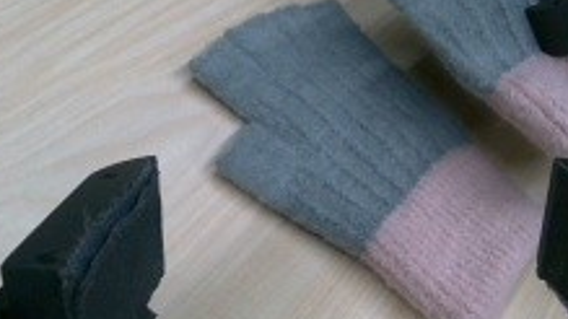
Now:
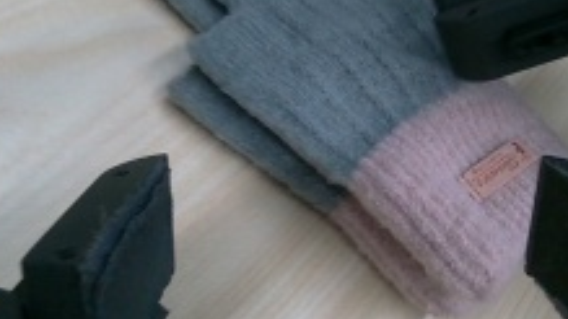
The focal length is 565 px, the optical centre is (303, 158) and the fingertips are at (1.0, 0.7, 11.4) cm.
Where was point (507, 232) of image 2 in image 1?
[507, 258]
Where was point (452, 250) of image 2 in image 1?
[466, 279]
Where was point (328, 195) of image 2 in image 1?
[356, 241]
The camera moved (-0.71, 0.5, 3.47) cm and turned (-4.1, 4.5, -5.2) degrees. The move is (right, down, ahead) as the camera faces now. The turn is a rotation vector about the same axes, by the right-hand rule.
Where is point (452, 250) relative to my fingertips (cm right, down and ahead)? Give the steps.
In image 1: (466, 279)
Lens distortion: small
Corrected for the turn = (466, 279) rotated by (4.1, -4.5, 5.2) degrees = (408, 247)
Shift in x = 408 − 452 = -44 px
Pixels from centre = 408 − 303 = 105 px
Depth = (focal length × move right − pixels from centre × move ahead) ÷ shift = (565 × (-0.71) − 105 × 3.47) ÷ (-44) = (-401.15 − 364.35) ÷ (-44) = -765.5 ÷ (-44) = 17.4 cm
Right of the camera = (x − centre x) × depth ÷ focal length = (452 − 303) × 17.4 ÷ 565 = 4.6 cm
Down from the camera = (y − centre y) × depth ÷ focal length = (250 − 158) × 17.4 ÷ 565 = 2.8 cm
From the fingertips = (right, down, depth) − fingertips = (4.6, 2.8, 17.4) − (1.0, 0.7, 11.4) = (3.6, 2.1, 6.0) cm
Is that point where the fingertips would close? no
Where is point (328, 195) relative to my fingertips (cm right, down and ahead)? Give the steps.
In image 1: (356, 241)
Lens distortion: small
Corrected for the turn = (356, 241) rotated by (4.1, -4.5, 5.2) degrees = (305, 202)
Shift in x = 305 − 328 = -23 px
Pixels from centre = 305 − 303 = 2 px
Depth = (focal length × move right − pixels from centre × move ahead) ÷ shift = (565 × (-0.71) − 2 × 3.47) ÷ (-23) = (-401.15 − 6.94) ÷ (-23) = -408.09 ÷ (-23) = 17.7 cm
Right of the camera = (x − centre x) × depth ÷ focal length = (328 − 303) × 17.7 ÷ 565 = 0.8 cm
Down from the camera = (y − centre y) × depth ÷ focal length = (195 − 158) × 17.7 ÷ 565 = 1.2 cm
From the fingertips = (right, down, depth) − fingertips = (0.8, 1.2, 17.7) − (1.0, 0.7, 11.4) = (-0.2, 0.5, 6.3) cm
Is that point where the fingertips would close? no
